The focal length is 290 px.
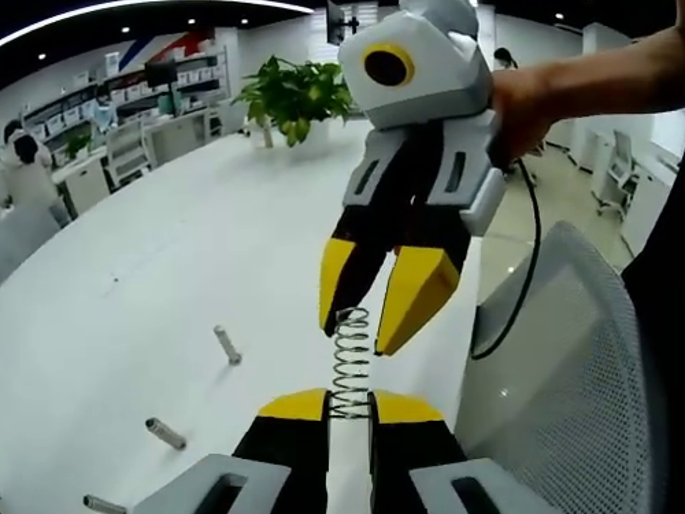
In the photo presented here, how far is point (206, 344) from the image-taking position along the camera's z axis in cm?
32.3

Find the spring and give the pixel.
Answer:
[352, 355]

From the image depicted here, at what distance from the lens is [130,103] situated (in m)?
3.675

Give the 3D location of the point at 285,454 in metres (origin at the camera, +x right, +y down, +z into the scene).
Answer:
(-0.015, 0.051, 0.062)

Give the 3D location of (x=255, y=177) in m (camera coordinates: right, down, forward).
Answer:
(-0.244, -0.221, 0.762)

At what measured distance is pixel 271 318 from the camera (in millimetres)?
357

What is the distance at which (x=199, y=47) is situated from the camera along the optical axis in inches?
178.94

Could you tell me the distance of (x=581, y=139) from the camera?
3.015 metres

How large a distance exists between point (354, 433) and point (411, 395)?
2.77 inches

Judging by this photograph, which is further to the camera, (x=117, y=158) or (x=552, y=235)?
(x=117, y=158)

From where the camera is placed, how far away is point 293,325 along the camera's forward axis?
348mm

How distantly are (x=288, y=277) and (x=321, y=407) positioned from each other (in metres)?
0.338

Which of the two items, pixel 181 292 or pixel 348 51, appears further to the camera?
pixel 181 292

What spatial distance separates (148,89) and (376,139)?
19.854 feet

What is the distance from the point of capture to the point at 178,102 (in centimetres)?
319.2

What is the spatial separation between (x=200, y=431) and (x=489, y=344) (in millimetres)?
334

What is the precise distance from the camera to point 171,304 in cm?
37.8

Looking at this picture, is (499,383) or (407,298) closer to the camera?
(407,298)
